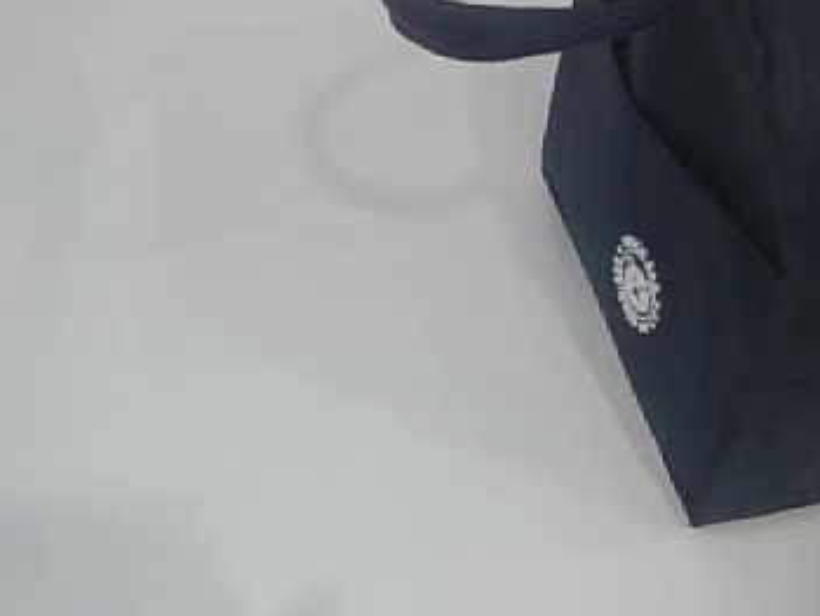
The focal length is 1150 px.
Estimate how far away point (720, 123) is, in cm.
31.4
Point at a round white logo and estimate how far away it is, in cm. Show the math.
Pixel: (637, 285)
Edges: (622, 239), (652, 330)
Apparent size = sqrt((652 - 622)^2 + (330 - 239)^2) = 96 px
Actual size ≈ 3.4 cm
Depth = focal length * actual size / apparent size = 1150 * 3.4 / 96 = 40.7 cm
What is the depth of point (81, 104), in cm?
56.5
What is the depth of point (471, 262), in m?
0.495
